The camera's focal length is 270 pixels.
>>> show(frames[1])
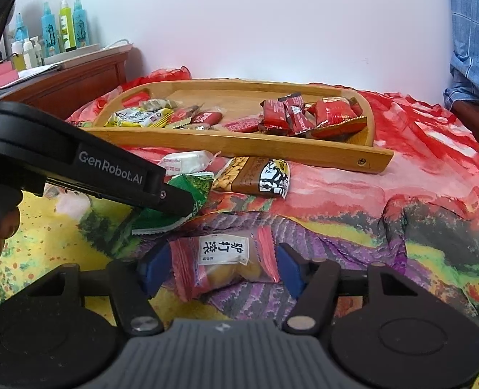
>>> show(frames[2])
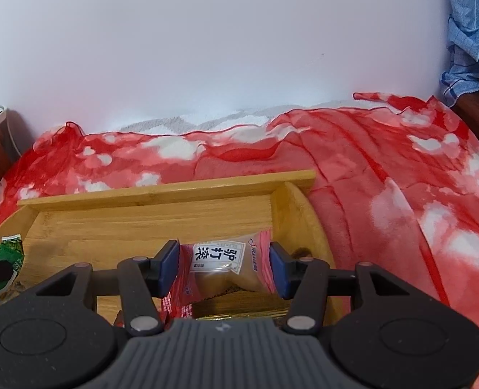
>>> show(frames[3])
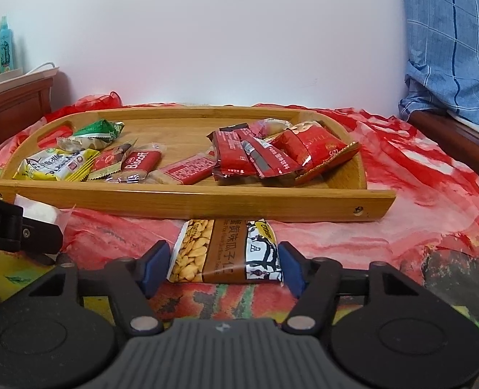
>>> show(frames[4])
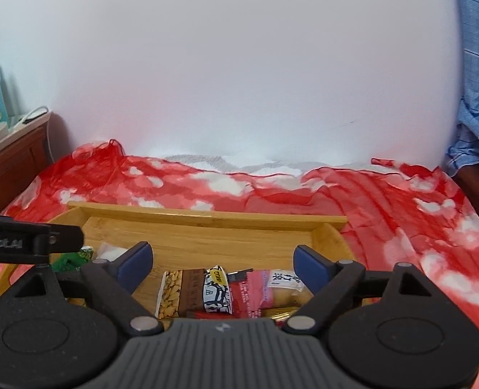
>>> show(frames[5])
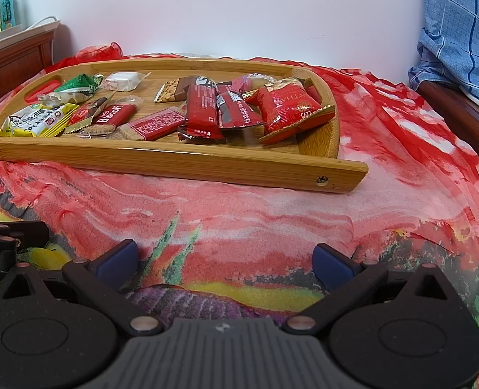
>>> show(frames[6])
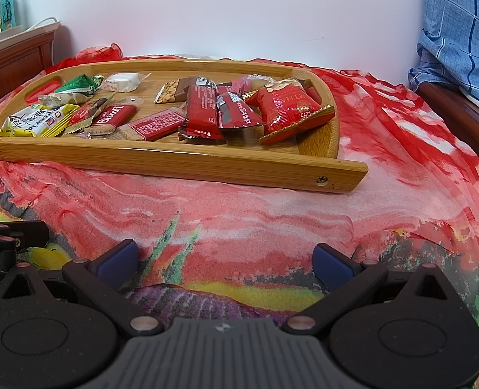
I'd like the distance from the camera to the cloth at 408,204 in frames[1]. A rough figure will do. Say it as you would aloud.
twenty centimetres
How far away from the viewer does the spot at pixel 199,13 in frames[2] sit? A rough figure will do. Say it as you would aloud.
thirty-six centimetres
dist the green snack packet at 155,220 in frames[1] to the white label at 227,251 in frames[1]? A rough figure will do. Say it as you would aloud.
eight centimetres
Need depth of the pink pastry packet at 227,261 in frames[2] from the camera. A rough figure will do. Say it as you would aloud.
thirteen centimetres
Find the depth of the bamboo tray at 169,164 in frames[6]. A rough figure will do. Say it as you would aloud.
eighteen centimetres
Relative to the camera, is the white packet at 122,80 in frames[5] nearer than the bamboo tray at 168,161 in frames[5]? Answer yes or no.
no
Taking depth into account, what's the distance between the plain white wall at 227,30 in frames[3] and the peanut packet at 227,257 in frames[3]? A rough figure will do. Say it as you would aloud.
fifty-nine centimetres
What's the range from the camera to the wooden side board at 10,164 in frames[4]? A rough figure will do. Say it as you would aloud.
forty centimetres
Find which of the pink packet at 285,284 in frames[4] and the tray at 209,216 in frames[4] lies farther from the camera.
the tray
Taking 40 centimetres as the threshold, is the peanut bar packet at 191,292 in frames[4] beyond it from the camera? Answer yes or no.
no
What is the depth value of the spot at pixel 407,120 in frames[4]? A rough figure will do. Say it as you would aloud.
forty-seven centimetres
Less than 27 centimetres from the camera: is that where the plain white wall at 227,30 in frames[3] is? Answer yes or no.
no
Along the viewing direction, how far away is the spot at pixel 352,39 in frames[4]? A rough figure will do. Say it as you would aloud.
forty-one centimetres
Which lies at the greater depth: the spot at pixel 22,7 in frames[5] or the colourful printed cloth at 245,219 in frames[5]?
the spot at pixel 22,7 in frames[5]
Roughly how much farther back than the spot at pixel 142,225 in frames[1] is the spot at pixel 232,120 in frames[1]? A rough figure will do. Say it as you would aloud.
fourteen centimetres
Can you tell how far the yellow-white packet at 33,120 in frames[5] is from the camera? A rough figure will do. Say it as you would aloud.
twenty-one centimetres
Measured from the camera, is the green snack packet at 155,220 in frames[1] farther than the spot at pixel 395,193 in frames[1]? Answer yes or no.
no
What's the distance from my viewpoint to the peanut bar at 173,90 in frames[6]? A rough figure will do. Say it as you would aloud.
twenty-eight centimetres
